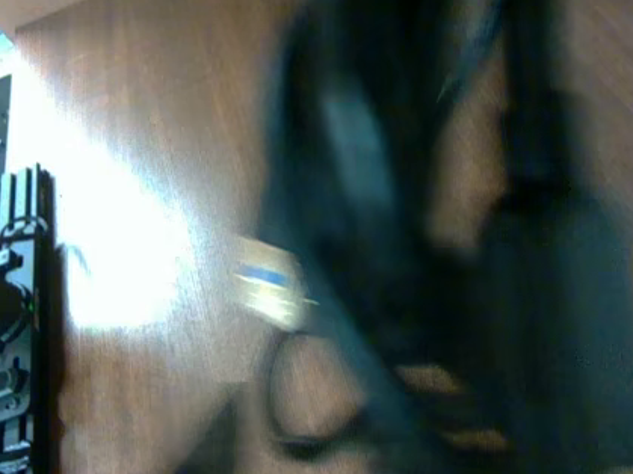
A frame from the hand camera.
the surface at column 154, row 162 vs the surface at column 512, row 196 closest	The surface at column 512, row 196
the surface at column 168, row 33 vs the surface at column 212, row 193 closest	The surface at column 212, row 193
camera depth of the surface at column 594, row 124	18.4 inches
